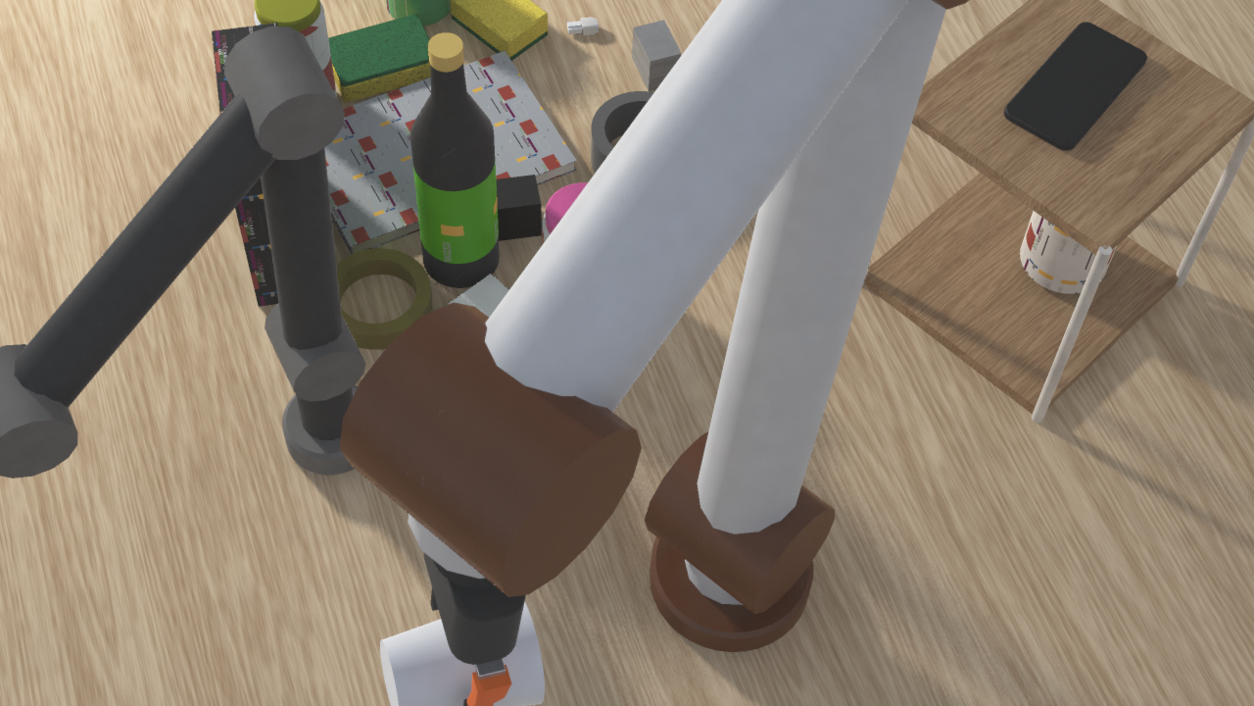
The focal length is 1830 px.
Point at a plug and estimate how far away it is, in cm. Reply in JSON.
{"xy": [584, 26], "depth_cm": 197.9}
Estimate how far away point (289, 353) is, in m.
1.542
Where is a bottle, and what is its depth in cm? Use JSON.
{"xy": [455, 174], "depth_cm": 165.1}
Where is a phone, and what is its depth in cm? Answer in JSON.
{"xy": [1075, 85], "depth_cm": 160.4}
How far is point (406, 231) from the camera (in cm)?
182.7
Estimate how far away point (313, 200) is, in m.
1.383
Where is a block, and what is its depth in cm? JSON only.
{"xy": [654, 52], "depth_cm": 191.7}
